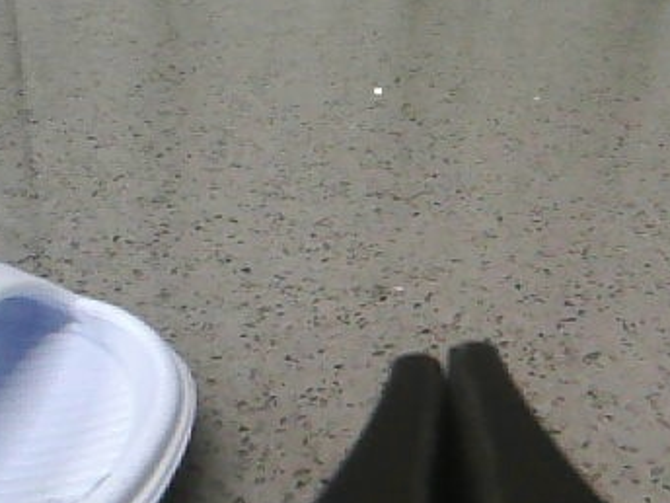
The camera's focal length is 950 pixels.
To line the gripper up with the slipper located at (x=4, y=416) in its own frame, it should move 0.092 m left and 0.049 m down.
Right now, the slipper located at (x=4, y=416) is 0.127 m from the gripper tips.
